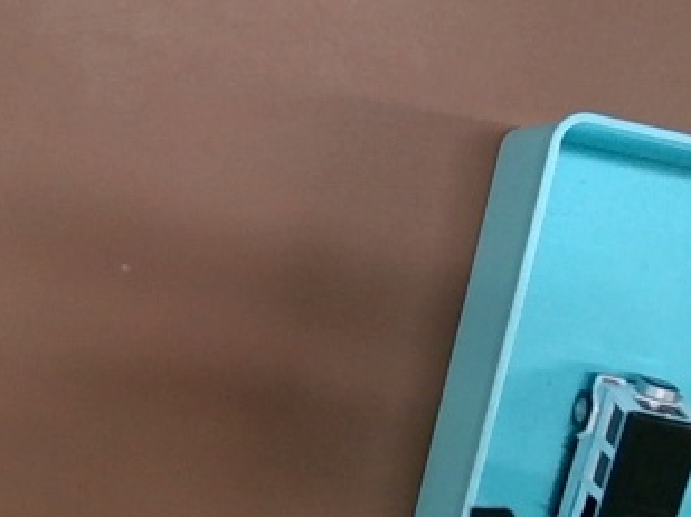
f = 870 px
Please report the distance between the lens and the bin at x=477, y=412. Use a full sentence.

The scene depth at the bin at x=477, y=412 is 0.418 m.

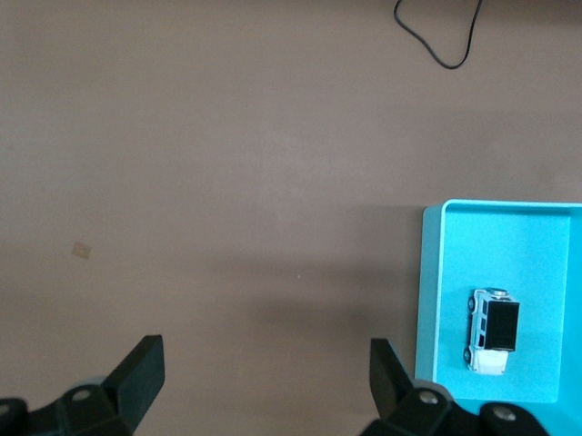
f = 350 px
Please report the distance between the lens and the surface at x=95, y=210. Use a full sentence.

The scene depth at the surface at x=95, y=210 is 0.553 m.

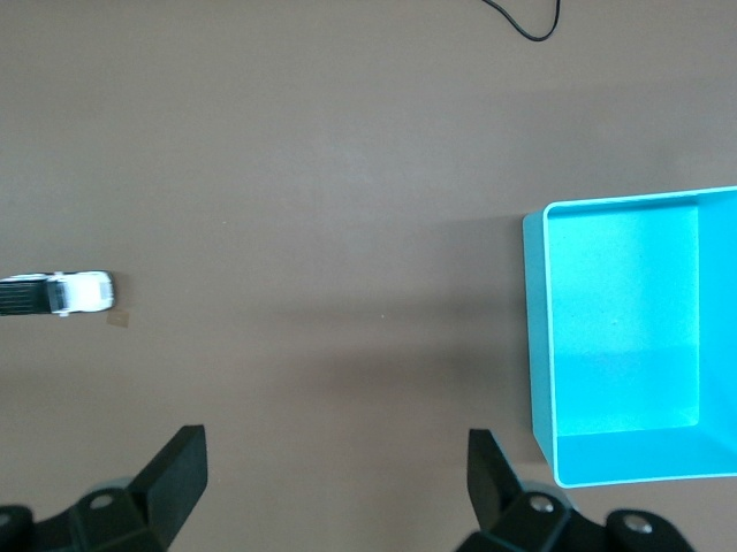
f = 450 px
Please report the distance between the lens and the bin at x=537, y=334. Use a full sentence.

The scene depth at the bin at x=537, y=334 is 0.531 m.

